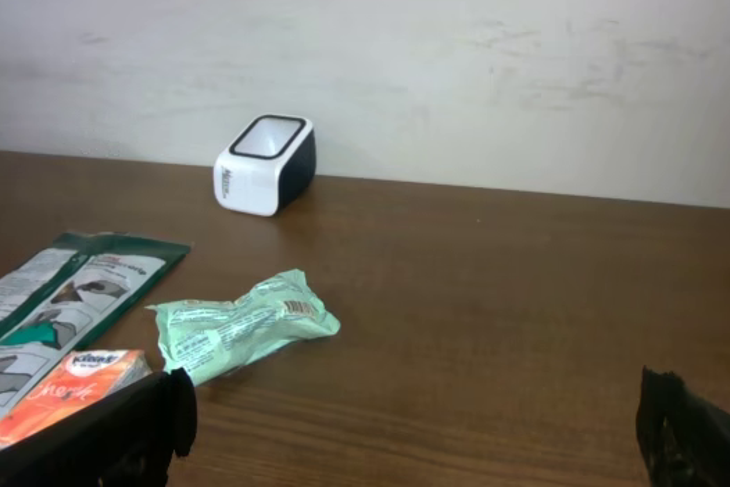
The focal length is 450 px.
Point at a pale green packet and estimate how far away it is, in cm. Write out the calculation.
Pixel: (218, 335)
Edge pixels: (160, 349), (324, 305)
Span in the image = √((324 − 160)² + (349 − 305)²) = 170 px
True span ≈ 11.4 cm
Distance = focal length × true span / span in the image = 450 × 11.4 / 170 = 30.2 cm
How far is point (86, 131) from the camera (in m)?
0.69
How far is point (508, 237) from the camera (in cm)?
50.4
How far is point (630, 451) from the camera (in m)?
0.27
